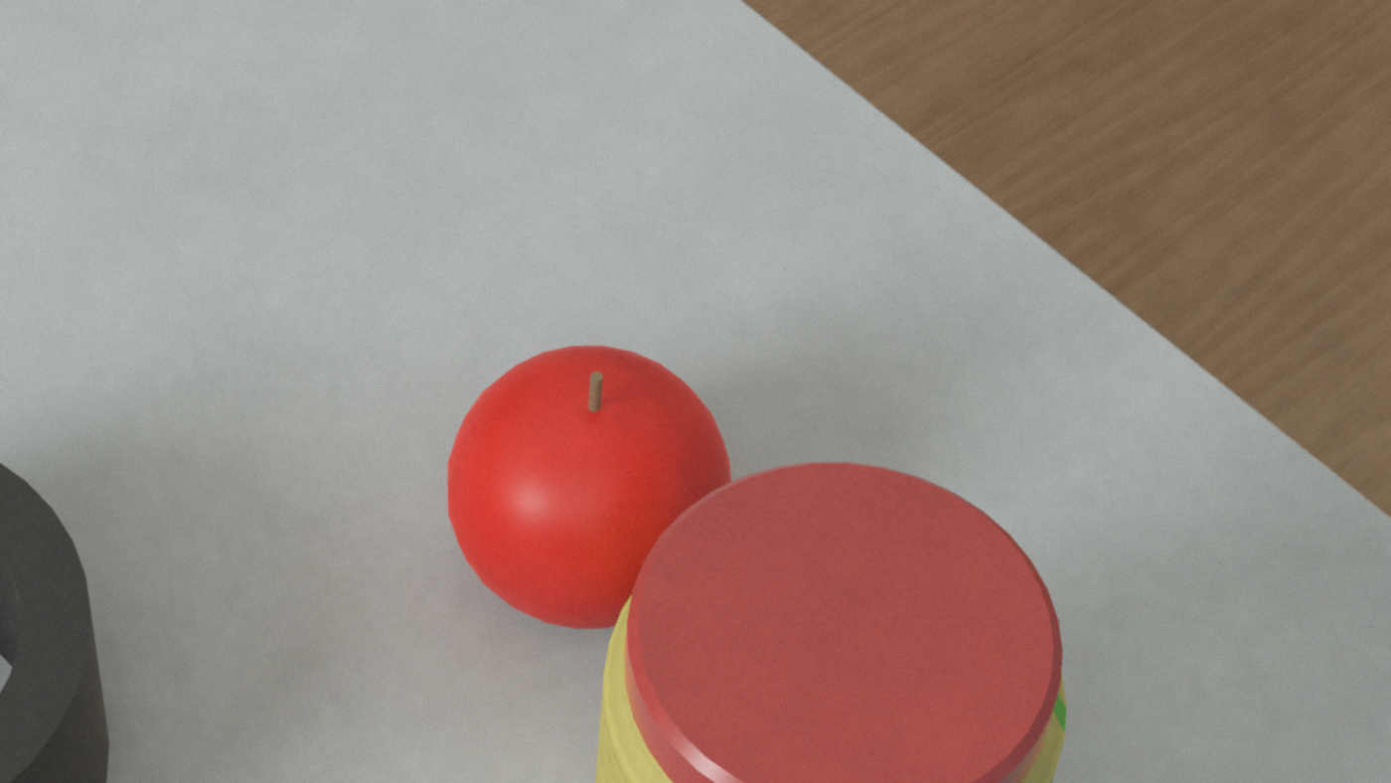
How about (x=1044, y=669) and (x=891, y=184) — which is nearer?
(x=1044, y=669)

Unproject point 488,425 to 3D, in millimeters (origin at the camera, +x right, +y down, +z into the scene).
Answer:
(-43, 7, 682)

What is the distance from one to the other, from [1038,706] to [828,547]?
50mm

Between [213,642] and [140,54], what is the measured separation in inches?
6.80

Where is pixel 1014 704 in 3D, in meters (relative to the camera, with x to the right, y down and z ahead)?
(0.057, 0.056, 0.591)

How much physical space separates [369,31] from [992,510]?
20.1 cm

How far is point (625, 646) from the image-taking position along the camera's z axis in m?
0.603

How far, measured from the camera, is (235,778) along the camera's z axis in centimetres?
68.2

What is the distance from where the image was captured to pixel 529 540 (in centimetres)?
67.3

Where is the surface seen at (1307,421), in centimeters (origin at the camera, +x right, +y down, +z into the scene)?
(33.0, 1.6, 178.4)

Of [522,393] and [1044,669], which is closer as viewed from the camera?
[1044,669]

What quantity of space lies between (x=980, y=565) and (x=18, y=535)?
7.60 inches

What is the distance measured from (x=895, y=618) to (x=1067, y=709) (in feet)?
0.382

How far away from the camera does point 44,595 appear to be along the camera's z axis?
0.649 meters

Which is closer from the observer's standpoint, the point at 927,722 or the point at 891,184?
the point at 927,722

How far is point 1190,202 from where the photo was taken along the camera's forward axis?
1876 millimetres

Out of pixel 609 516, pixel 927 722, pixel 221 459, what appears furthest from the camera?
pixel 221 459

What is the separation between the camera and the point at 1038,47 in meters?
1.944

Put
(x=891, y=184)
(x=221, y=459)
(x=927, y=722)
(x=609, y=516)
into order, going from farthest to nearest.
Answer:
(x=891, y=184), (x=221, y=459), (x=609, y=516), (x=927, y=722)

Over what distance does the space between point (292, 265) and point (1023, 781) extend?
0.811ft

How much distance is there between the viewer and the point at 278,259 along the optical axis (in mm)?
767

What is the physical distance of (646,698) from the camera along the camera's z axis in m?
0.588

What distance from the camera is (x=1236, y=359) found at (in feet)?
5.931
